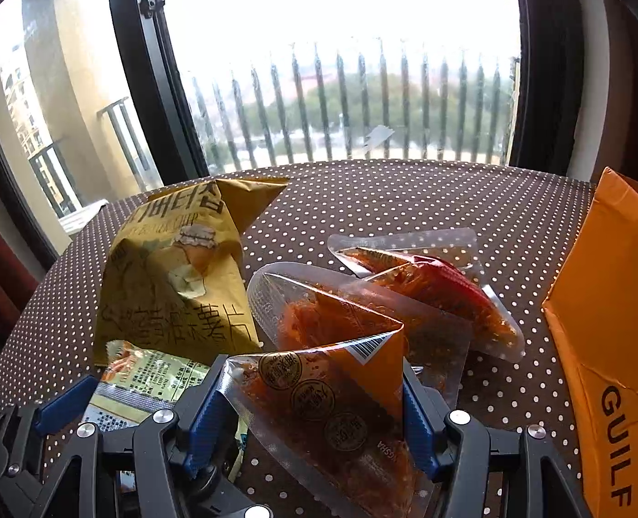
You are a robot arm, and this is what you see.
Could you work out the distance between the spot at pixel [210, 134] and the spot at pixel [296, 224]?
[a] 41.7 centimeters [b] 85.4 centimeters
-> a
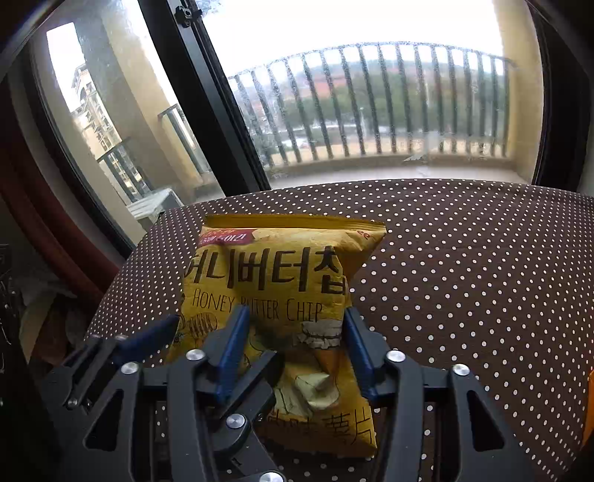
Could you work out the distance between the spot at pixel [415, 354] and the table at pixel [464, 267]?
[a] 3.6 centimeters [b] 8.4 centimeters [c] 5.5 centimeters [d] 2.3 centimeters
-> b
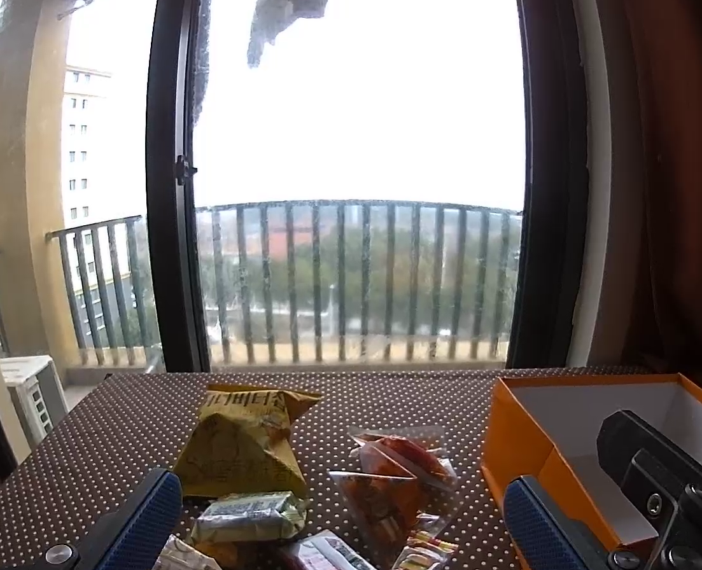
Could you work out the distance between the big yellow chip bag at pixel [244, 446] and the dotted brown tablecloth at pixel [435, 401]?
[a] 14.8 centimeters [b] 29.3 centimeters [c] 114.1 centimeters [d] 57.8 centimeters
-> b
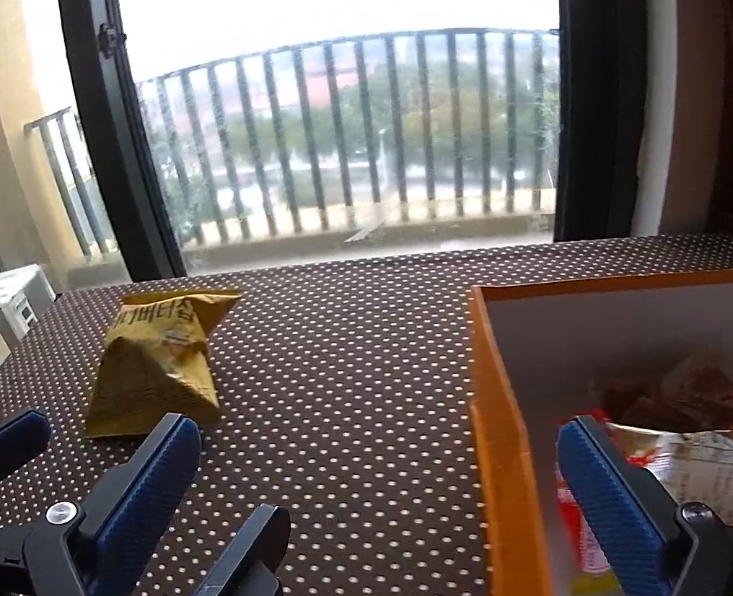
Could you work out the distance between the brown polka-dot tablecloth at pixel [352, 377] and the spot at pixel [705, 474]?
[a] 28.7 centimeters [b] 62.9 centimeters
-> a
